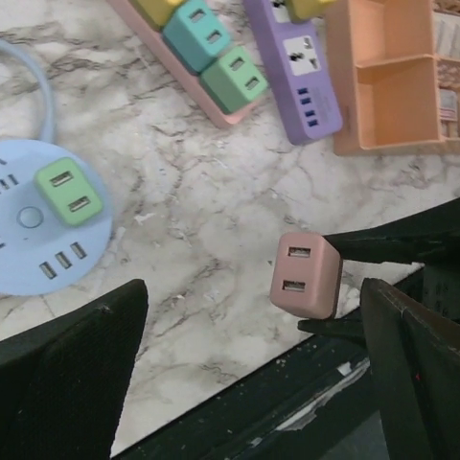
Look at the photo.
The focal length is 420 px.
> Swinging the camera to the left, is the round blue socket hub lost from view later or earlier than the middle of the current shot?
Later
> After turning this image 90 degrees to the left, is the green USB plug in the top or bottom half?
Bottom
